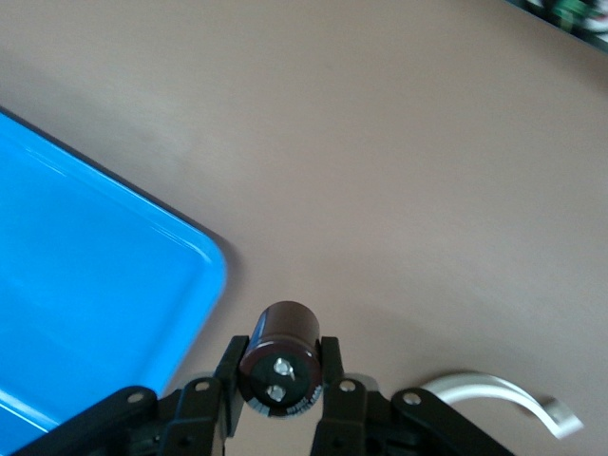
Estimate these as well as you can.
how much deeper in the frame is pixel x=487, y=281 than the capacitor at x=282, y=353
It's 19.6 centimeters farther away.
i need the depth for pixel x=37, y=218
Pixel x=37, y=218 sits about 32.4 centimeters away.
Quick check: how far is the capacitor at x=282, y=353 from pixel x=383, y=345?
Roughly 22.3 centimeters.
How far from the camera would you say pixel x=156, y=145 is?
I'd say 32.0 centimeters.
What's the depth to pixel x=40, y=116?
Somewhere near 31.9 centimeters.
Say the depth of pixel x=51, y=320.
It's roughly 33.0 centimeters from the lens.
